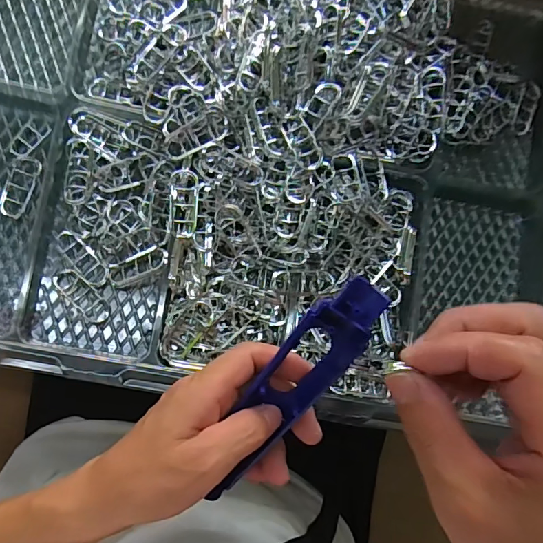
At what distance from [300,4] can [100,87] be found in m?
0.182

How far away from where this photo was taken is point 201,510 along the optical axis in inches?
13.00

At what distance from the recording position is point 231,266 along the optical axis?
36.0 centimetres

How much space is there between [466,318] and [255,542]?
0.774 feet

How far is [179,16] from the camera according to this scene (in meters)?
0.413

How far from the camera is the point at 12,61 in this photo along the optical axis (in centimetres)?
38.0

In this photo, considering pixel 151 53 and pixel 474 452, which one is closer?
pixel 474 452

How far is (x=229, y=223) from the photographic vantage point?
0.362m

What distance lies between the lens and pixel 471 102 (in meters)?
0.454

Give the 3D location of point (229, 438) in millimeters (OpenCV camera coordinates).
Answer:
(-25, 97, 241)

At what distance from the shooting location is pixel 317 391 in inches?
10.51

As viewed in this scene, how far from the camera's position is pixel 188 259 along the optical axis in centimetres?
35.6

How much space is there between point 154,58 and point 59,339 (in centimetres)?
24.2

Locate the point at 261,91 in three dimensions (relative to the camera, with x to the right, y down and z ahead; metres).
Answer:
(-0.013, -0.140, 0.381)

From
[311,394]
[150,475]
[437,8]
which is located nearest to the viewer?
[150,475]

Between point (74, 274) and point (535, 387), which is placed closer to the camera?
point (535, 387)

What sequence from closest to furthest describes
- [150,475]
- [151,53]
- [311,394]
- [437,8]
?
[150,475]
[311,394]
[151,53]
[437,8]

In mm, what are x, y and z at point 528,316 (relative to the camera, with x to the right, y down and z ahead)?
(107, 22, 202)

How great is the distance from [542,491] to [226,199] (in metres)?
0.277

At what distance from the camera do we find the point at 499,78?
1.555 feet

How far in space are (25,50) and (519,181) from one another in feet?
1.504

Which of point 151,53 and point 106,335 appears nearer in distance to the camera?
point 106,335

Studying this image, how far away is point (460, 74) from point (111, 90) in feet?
1.022
